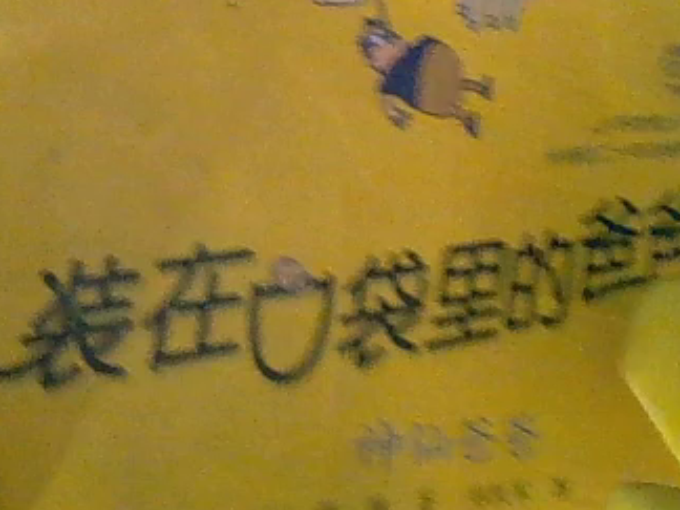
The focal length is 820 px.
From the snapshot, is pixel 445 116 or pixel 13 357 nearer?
pixel 13 357

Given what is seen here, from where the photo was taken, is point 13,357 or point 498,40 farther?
point 498,40

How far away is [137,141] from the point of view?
0.101m

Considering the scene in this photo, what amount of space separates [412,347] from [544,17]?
0.196 feet

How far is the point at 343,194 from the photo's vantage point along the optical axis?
116 mm

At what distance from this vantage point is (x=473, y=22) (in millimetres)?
129

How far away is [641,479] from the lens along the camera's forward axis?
0.466 feet

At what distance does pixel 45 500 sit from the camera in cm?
9.4

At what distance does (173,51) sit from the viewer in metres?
0.104

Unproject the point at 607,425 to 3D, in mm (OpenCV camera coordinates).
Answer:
(44, 28, 139)

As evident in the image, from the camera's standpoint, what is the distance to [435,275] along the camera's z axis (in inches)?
4.85

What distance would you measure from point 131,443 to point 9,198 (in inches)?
1.31

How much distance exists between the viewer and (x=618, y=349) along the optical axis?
141mm

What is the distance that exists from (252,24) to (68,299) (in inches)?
1.74

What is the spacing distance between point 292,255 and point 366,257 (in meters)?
0.012

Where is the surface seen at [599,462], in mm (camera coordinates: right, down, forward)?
(42, 34, 138)

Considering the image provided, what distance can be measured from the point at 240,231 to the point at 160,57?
0.025m

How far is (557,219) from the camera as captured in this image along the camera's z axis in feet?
0.446

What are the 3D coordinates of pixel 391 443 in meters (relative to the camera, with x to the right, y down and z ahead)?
(0.007, 0.027, 0.118)
